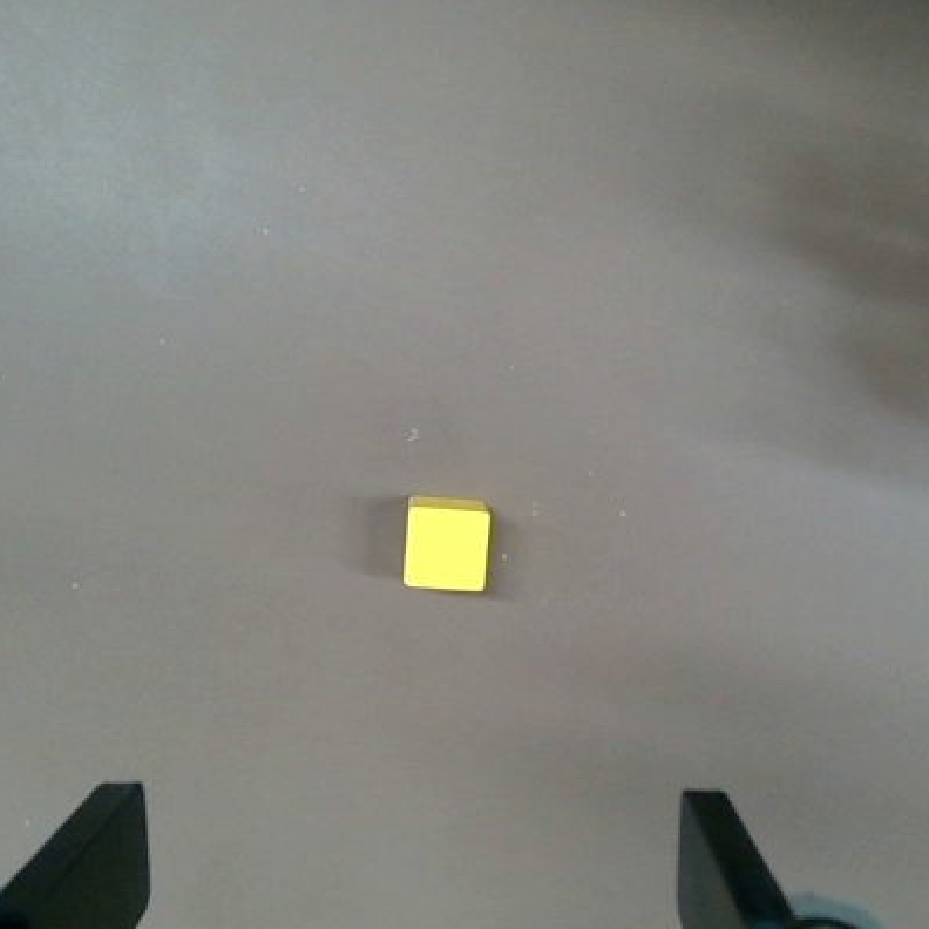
end effector advance needed to reach the yellow block @ (442, 550): 38.6cm.
